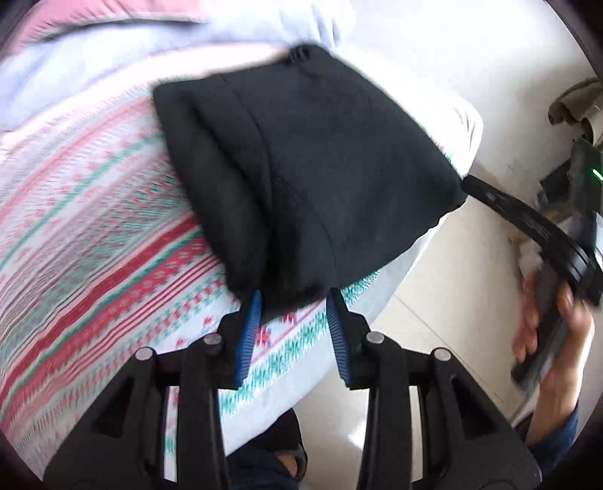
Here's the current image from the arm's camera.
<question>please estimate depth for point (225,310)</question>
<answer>It's 170 mm away.</answer>
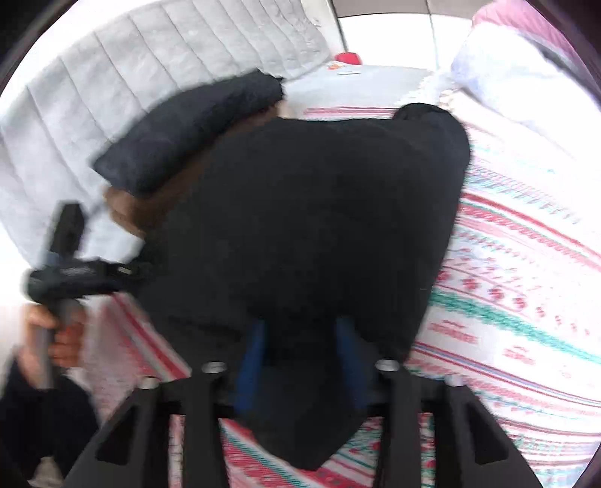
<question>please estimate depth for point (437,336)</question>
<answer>It's 135 mm away.</answer>
